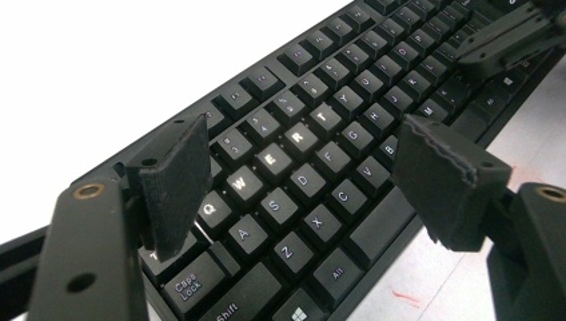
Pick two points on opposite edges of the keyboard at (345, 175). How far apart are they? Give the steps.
Physical size ≈ 12.7 cm
Endpoints: (228, 80), (415, 232)
Size in pixels = √((415 − 228)² + (232 − 80)²) = 241 px
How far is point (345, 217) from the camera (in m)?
0.136
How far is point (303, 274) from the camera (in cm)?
12.7
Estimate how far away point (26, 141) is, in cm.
15.8
